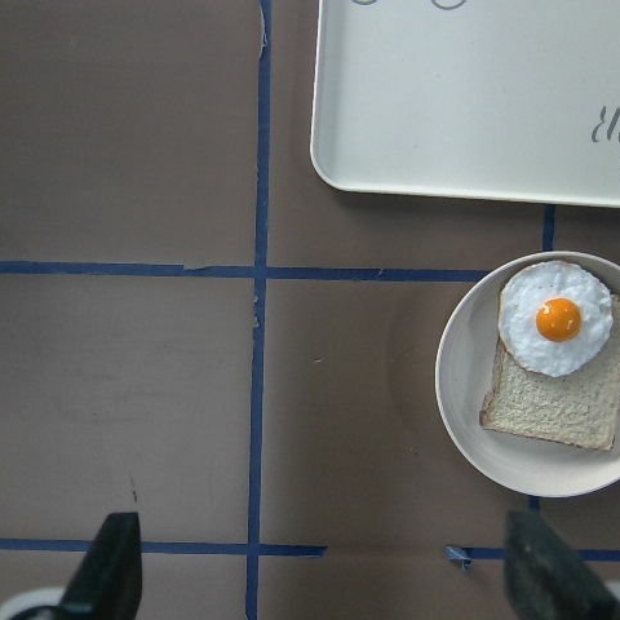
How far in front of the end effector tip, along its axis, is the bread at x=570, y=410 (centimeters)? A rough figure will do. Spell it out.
Thirty-three centimetres.
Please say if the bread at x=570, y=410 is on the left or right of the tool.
Right.
